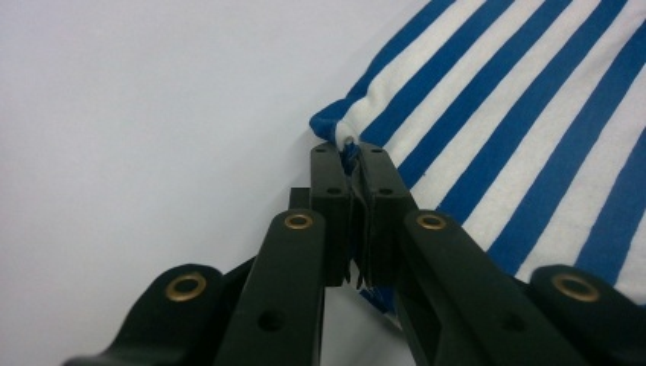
> Work out whether pixel (468,266) or the striped cloth at pixel (520,145) is the more distant one. Reply in plain English.
I think the striped cloth at pixel (520,145).
> Give the depth of pixel (610,157) relative to the camera. Measure in centimetres. Reply in plain English.
Around 11.9 centimetres.
> Pixel (566,238): less than 6 centimetres from camera? Yes or no?
no
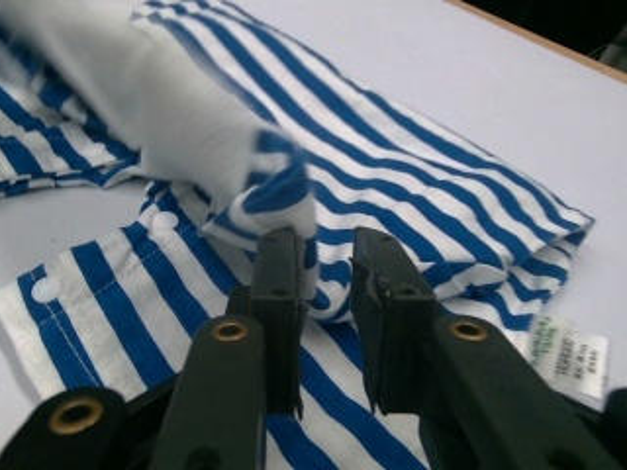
> Work out whether pixel (445,326) or the white label at pixel (573,357) is the more distant one. Reply in plain English.
I think the white label at pixel (573,357).
> Give the depth of pixel (490,55) relative to the camera. Measure in centimetres. Reply in plain English.
Around 36.3 centimetres.
> Pixel (508,161): less than 60 centimetres from camera? Yes or no?
yes
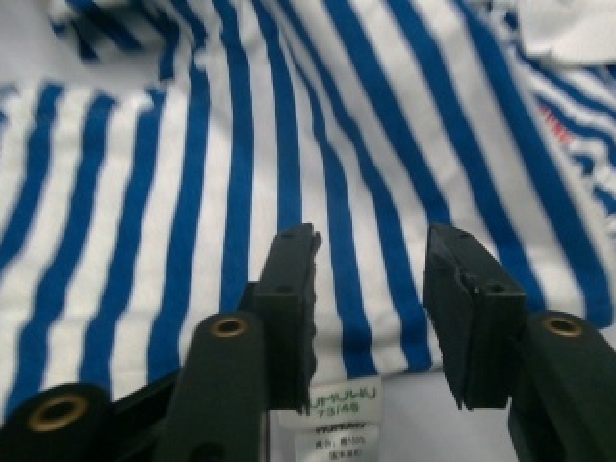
> Work out whether pixel (609,310) or the small white care label at pixel (330,420) is the more distant one. Reply in plain English.
I think pixel (609,310).
> Give the depth of pixel (278,147) relative to the camera. Measure in centimetres. Reply in plain English.
Around 17.2 centimetres.
> Pixel (366,31): less than 26 centimetres from camera? Yes or no?
yes
